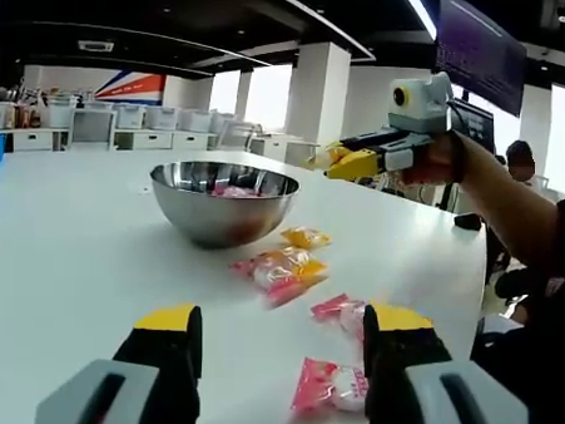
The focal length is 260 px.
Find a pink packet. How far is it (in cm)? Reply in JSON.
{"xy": [340, 309], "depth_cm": 22.5}
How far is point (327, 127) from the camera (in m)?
4.51
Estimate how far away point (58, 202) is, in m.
0.34
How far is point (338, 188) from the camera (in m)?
0.82
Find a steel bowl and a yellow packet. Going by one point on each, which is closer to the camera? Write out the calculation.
Steel bowl: pixel (222, 203), depth ≈ 25.7 cm
Yellow packet: pixel (305, 240), depth ≈ 36.5 cm
Compare the depths: 25.7 < 36.5
Closer: steel bowl
